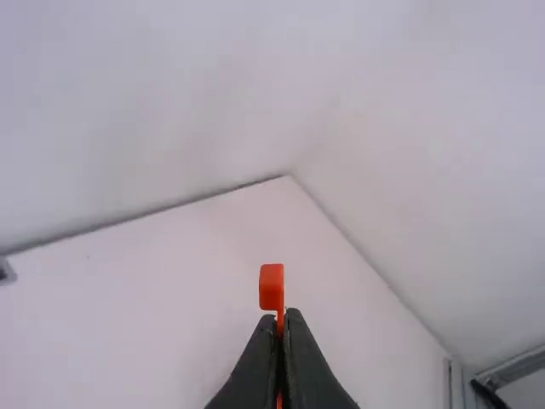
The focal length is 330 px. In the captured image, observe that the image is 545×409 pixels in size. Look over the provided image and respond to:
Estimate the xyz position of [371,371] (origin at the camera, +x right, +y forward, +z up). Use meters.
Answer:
(0.181, 0.652, -0.322)

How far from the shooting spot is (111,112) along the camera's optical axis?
34.3 cm

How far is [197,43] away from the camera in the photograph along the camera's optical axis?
14.03 inches

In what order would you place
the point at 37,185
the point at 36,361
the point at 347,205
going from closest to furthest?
the point at 36,361 → the point at 37,185 → the point at 347,205

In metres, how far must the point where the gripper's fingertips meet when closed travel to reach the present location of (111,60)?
0.302

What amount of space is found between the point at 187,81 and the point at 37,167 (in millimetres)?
183

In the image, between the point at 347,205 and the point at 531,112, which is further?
the point at 347,205

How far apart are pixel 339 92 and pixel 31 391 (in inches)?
30.29

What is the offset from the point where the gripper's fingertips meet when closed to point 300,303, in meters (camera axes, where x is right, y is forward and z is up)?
(0.039, 0.555, -0.153)

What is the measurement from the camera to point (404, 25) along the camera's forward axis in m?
0.764

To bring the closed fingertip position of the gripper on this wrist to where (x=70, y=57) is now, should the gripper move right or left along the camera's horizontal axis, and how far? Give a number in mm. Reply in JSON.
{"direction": "left", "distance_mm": 170}

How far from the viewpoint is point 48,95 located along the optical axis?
27.8 cm

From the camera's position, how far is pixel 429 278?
0.907 m

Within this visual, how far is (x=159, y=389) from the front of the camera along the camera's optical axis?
377 mm

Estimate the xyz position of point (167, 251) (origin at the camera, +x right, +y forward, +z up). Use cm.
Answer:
(-17.7, 52.2, -6.9)

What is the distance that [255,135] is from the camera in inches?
25.42

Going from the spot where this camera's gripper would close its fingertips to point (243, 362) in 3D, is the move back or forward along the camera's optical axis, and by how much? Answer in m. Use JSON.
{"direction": "back", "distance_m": 0.030}

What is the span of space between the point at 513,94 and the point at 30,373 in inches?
38.37

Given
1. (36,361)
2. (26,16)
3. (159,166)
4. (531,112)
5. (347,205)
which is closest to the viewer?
(26,16)

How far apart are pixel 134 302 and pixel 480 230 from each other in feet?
2.630

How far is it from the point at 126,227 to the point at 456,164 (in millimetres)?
760

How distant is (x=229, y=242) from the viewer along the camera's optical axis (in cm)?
63.6

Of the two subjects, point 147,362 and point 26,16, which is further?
point 147,362

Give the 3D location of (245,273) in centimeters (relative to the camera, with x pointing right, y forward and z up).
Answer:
(-6.2, 60.6, -12.0)

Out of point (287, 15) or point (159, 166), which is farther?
point (159, 166)

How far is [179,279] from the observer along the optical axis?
0.500m

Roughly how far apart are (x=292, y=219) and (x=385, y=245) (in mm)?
292
